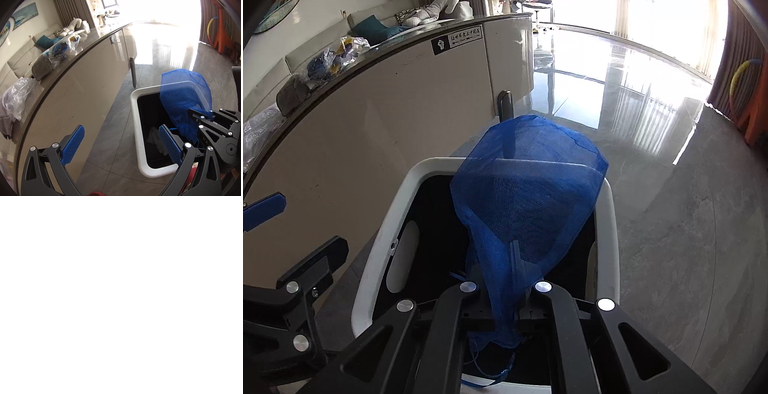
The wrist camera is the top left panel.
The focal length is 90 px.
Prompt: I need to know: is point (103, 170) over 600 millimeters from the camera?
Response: no

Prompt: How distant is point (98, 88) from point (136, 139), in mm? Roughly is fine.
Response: It comes to 176 millimeters.

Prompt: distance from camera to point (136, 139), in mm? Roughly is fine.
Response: Point (136, 139) sits about 166 millimeters away.

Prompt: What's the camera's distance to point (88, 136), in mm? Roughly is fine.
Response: It's about 255 millimeters away.

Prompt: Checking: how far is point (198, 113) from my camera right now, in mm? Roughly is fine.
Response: Approximately 125 millimeters.

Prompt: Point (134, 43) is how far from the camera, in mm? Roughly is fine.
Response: Around 471 millimeters.

